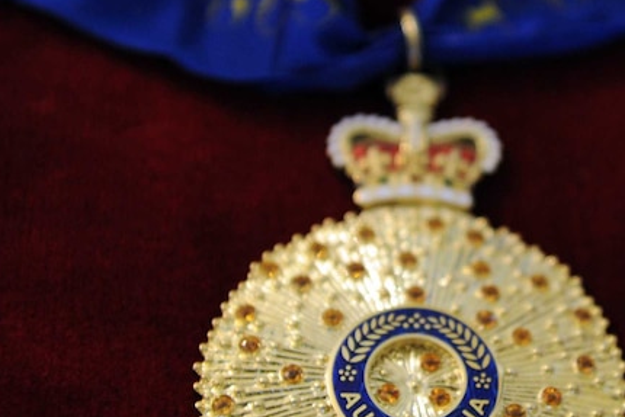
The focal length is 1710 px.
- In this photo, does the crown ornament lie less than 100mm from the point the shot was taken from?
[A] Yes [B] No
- B
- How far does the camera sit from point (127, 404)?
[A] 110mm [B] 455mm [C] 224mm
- C
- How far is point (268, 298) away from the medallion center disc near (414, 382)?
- 24mm
